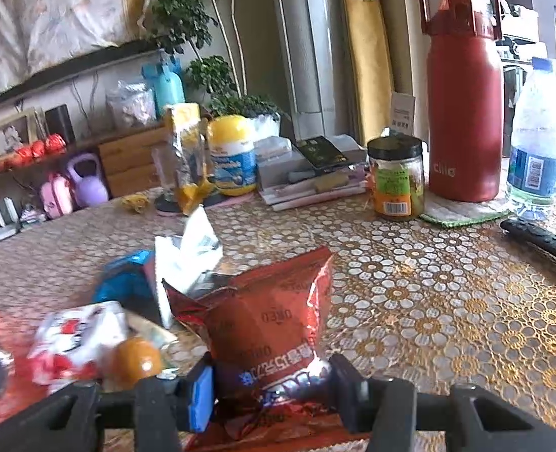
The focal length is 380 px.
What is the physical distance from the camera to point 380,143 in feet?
1.280

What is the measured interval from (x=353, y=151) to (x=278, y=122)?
3.947 ft

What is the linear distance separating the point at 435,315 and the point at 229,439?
0.197 meters

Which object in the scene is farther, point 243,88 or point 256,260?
point 243,88

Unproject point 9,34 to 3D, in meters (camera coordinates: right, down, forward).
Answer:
(-1.267, -0.971, 1.296)

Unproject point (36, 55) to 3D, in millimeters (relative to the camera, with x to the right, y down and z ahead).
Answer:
(-1094, -821, 1349)

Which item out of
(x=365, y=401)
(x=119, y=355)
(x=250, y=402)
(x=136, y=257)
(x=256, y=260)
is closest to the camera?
(x=365, y=401)

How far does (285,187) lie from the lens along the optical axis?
19.33 inches

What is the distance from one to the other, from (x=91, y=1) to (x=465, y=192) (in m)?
1.738

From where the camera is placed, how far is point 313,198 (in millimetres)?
466

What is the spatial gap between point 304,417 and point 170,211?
43.5cm

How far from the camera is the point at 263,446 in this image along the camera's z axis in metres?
0.108

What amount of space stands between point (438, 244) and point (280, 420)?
283 millimetres

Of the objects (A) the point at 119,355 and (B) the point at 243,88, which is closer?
(A) the point at 119,355

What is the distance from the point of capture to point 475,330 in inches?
9.18

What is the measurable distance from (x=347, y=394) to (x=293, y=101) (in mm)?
1653

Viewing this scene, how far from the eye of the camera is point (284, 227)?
0.421 m

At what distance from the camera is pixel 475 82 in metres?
0.360

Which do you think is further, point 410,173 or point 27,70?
point 27,70

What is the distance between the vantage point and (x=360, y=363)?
8.90 inches

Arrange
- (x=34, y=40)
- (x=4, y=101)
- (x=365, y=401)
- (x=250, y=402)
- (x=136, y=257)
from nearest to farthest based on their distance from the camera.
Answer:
(x=365, y=401), (x=250, y=402), (x=136, y=257), (x=34, y=40), (x=4, y=101)

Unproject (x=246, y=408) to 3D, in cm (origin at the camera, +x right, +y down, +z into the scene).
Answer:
(-1.1, 6.0, 11.5)

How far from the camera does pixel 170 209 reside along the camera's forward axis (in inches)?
20.45
